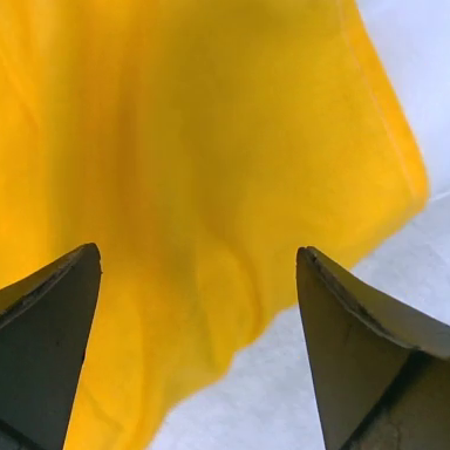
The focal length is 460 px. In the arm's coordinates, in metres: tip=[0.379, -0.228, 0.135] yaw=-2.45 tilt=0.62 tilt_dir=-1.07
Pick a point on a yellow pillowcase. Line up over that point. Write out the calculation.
Yellow pillowcase: at (159, 90)
Spot straight below the gripper: (185, 189)
Error right in the image ~ -0.011 m
Error up in the image ~ 0.048 m
Image right, in the arm's axes = (cos(yaw), sin(yaw)) = (cos(-2.45), sin(-2.45)) = (-0.770, -0.638)
Image up, in the arm's axes = (-sin(yaw), cos(yaw)) = (0.638, -0.770)
Move = error right * image right + error up * image up = -0.011 * (-0.770, -0.638) + 0.048 * (0.638, -0.770) = (0.039, -0.030) m
New position = tip + move = (0.379, -0.228) + (0.039, -0.030) = (0.418, -0.258) m
Length of the move = sqrt(0.039**2 + (-0.030)**2) = 0.049 m
Lined up before the move (within 0.02 m)? 0.049 >= 0.02, so no
